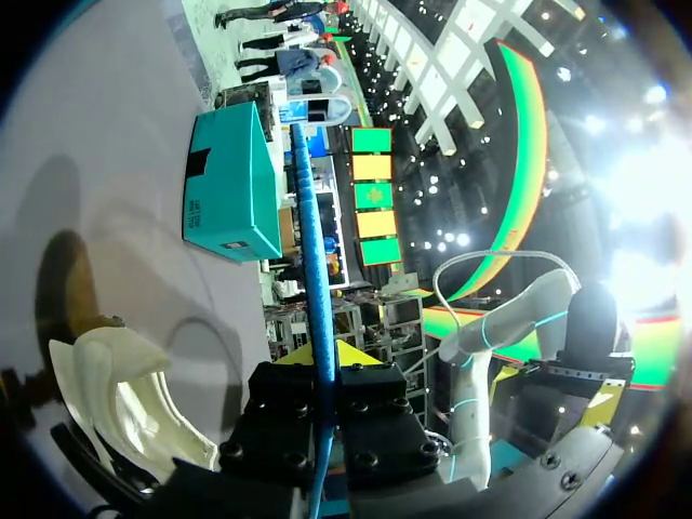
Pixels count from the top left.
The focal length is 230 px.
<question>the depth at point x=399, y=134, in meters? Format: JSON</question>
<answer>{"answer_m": 6.67}</answer>
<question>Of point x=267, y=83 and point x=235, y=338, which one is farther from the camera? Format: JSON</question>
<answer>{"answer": "point x=267, y=83"}</answer>
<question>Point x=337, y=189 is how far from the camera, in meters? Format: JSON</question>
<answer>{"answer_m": 6.91}</answer>
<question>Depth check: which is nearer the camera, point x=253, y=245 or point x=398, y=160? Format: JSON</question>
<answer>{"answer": "point x=253, y=245"}</answer>
